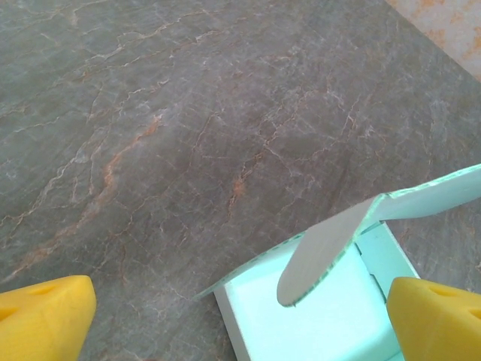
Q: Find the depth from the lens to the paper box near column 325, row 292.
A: around 9.8 in
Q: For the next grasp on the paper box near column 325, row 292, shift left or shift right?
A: right
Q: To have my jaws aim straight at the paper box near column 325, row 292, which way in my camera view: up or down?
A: down
